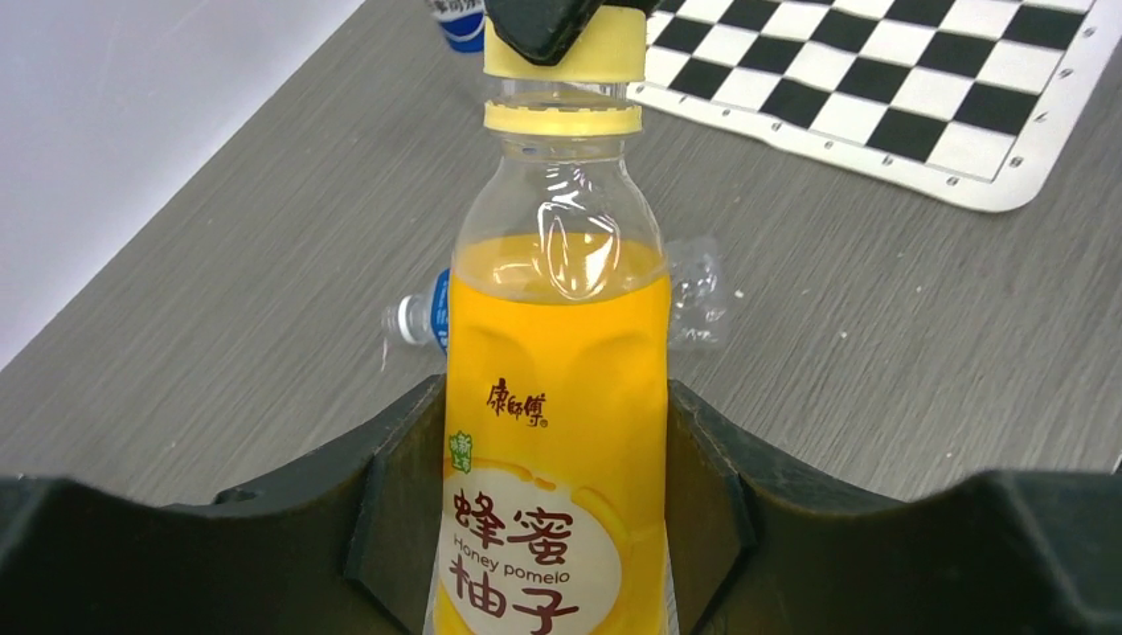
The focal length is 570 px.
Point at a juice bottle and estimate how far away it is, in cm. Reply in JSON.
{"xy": [551, 558], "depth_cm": 12.0}
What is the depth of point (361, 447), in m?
0.09
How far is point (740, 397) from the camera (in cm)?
32.1
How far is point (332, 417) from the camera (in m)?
0.39
